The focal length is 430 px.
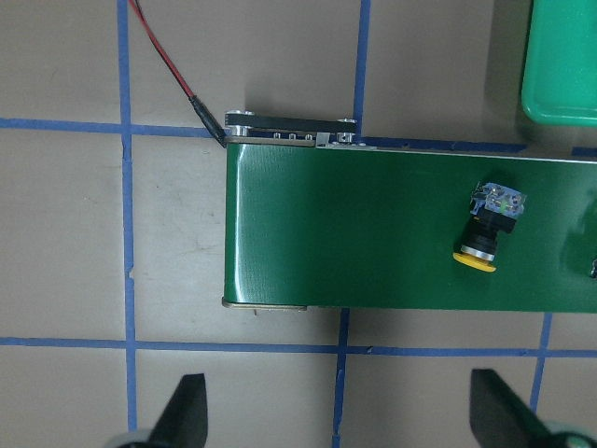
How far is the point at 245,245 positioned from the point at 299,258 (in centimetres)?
5.1

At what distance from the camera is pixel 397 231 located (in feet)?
1.318

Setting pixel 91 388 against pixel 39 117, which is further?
pixel 91 388

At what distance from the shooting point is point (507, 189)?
382mm

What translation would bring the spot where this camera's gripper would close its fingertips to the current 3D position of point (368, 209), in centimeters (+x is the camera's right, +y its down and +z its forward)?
(5.0, -7.2, 23.7)

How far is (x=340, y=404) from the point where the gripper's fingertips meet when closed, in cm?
38.8

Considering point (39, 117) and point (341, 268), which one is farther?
point (39, 117)

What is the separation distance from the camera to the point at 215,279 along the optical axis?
1.564ft

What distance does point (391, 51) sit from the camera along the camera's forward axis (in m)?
0.440

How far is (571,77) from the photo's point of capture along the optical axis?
1.476 feet

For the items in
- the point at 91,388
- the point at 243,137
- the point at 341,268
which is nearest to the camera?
the point at 243,137

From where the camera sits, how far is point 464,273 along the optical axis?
41.1 centimetres

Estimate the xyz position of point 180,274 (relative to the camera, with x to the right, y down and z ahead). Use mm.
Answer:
(-132, 54, 474)

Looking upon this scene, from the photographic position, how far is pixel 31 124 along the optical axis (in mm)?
437

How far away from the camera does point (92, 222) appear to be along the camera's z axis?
459 mm

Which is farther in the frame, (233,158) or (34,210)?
(34,210)

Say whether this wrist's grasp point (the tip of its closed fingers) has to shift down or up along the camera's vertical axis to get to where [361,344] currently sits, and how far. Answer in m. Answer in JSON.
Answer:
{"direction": "down", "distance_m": 0.080}

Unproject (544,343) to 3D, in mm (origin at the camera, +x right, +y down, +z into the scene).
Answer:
(288, 139, 511)

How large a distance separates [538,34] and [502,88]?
0.189 feet

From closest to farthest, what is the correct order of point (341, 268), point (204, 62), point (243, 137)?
point (243, 137), point (341, 268), point (204, 62)

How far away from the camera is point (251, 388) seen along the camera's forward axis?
0.504m

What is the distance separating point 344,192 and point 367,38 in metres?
0.167

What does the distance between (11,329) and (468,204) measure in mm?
500

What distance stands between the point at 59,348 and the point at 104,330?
2.21 inches

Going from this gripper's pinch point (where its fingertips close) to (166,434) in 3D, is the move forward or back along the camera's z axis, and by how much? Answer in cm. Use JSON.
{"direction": "back", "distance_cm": 5.0}

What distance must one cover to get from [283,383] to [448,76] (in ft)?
1.261

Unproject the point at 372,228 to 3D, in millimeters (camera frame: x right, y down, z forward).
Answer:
(66, 2, 400)
